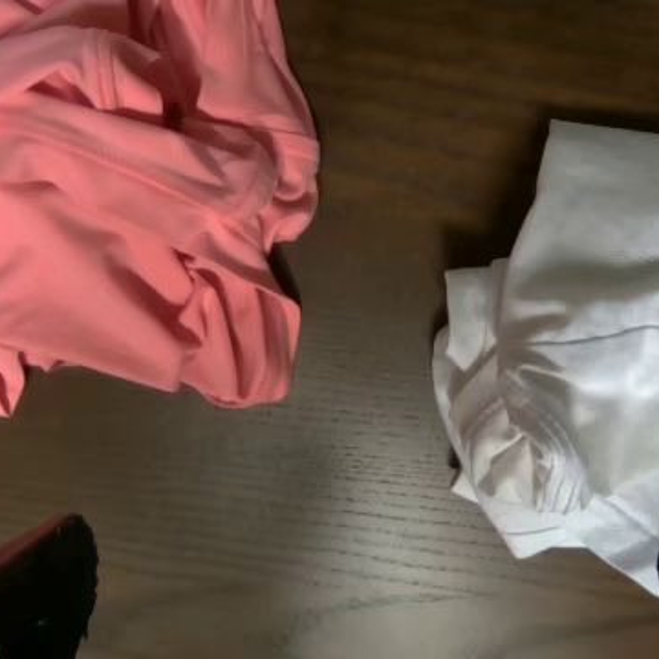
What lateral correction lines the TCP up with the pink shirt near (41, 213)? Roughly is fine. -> Best guess: 11 cm left.
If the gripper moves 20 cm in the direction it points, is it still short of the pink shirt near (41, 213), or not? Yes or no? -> No
